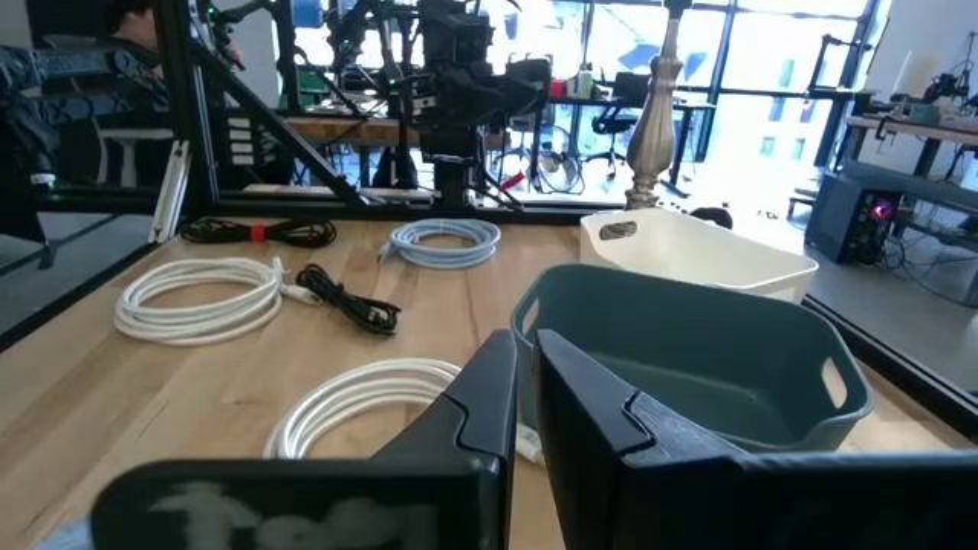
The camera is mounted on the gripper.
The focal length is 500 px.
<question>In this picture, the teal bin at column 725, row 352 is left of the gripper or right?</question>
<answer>right</answer>
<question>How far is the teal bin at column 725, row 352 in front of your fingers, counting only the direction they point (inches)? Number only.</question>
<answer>9.6</answer>
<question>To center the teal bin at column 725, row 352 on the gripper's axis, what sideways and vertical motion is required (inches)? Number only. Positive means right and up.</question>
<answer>6.8, -5.5</answer>
